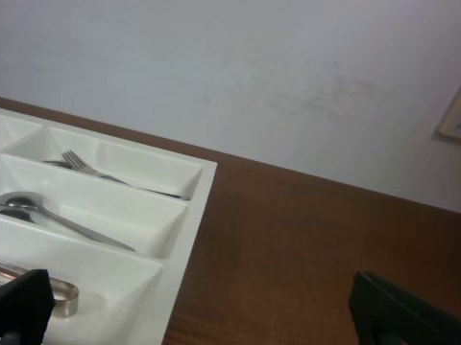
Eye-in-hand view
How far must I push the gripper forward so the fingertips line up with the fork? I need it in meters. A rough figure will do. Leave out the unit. 0.37
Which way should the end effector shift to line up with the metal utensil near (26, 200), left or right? left
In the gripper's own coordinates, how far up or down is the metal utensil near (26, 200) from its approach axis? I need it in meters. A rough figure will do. 0.11 down
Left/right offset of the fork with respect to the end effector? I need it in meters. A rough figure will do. 0.20 to the left
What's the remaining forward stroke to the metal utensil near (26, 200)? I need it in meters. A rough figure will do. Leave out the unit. 0.25
